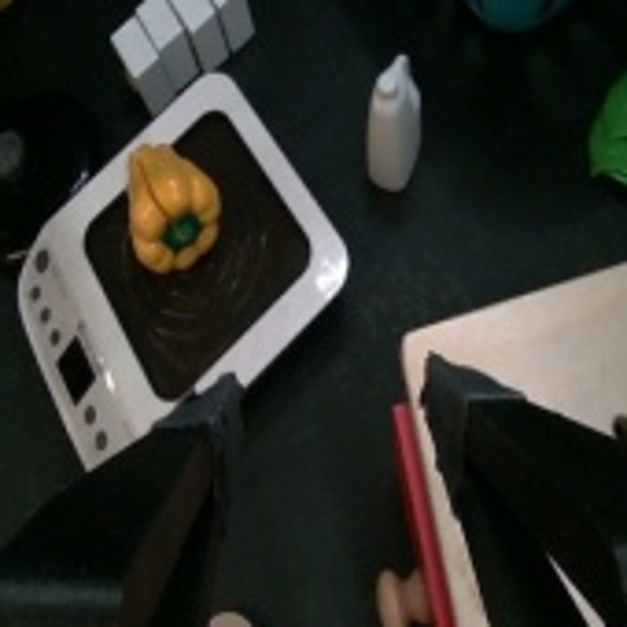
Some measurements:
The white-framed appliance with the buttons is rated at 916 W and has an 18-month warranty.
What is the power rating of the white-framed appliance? 916 W
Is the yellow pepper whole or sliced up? The pepper is whole.
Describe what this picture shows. A yellow pepper sits on a white-framed cooktop on a dark surface, with a white bottle, some pale blocks and a light-colored board nearby.
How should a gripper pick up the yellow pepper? Gently, by its sides, without squeezing hard.
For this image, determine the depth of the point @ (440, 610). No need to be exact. About 9 inches.
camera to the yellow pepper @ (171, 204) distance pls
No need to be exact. About 12 inches.
